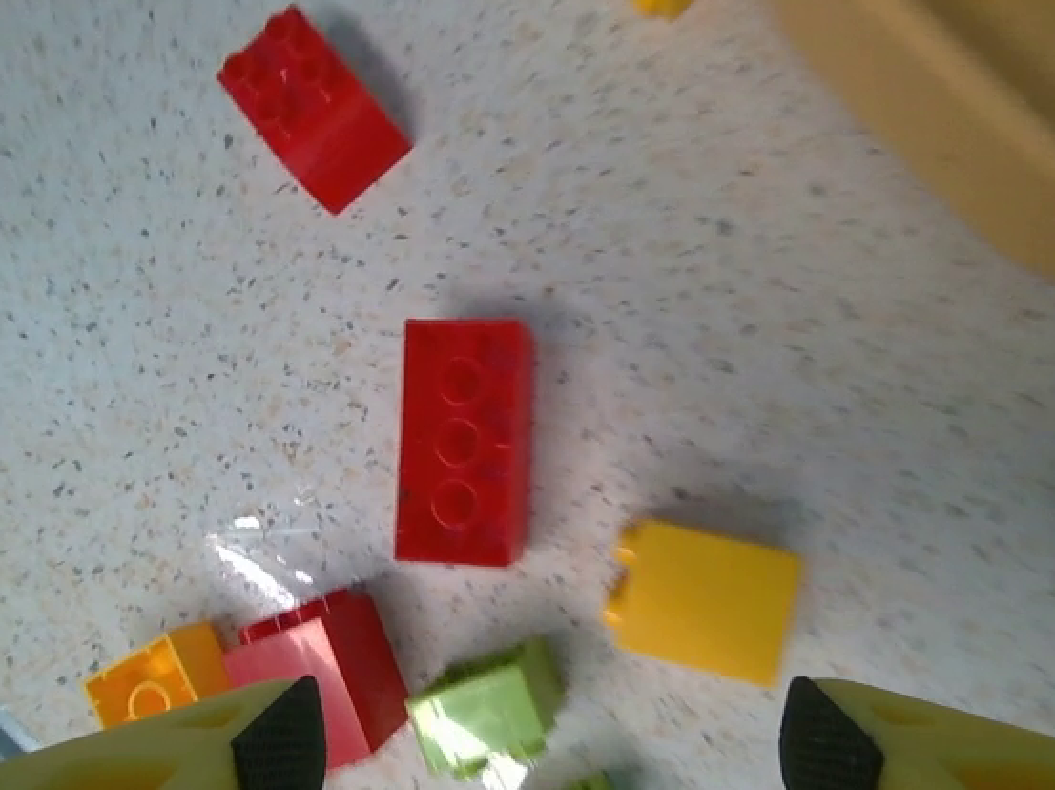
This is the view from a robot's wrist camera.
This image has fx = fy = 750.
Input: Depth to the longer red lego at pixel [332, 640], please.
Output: Approx. 7.5 inches.
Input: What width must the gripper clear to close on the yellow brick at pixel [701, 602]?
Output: Approx. 1.6 inches.
